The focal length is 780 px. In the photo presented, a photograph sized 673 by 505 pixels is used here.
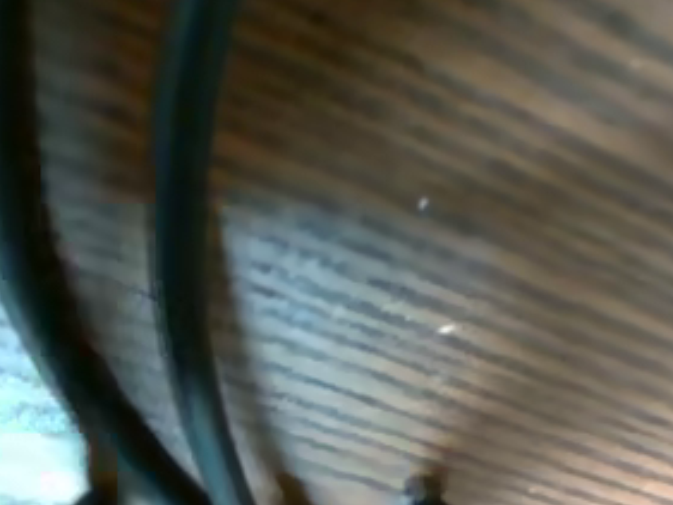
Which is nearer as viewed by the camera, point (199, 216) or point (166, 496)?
point (199, 216)

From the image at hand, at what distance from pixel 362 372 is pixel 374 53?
3.4 cm

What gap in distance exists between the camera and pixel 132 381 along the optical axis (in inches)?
2.97

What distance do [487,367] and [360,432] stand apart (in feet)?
0.05

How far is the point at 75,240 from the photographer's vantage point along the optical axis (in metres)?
0.06

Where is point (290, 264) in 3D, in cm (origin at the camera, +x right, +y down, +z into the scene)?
(-0.4, 0.1, 6.6)

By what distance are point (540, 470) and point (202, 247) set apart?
0.05m

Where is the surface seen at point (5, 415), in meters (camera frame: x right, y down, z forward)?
(-0.035, 0.017, 0.079)

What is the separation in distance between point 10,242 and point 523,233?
4.1 centimetres

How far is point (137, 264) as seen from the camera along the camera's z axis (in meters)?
0.07

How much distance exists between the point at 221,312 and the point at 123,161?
18mm

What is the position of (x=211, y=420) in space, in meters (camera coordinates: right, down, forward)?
(-0.012, 0.017, 0.077)

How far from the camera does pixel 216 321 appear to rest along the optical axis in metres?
0.07

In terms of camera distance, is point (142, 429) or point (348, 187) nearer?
point (348, 187)

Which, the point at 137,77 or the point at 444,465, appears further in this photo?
the point at 444,465

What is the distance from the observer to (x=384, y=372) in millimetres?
75

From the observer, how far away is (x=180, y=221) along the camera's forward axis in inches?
2.37

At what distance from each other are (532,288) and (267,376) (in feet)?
0.09

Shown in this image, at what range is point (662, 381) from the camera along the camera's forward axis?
0.252ft

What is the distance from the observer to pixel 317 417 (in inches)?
3.17

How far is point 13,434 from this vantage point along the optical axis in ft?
0.27
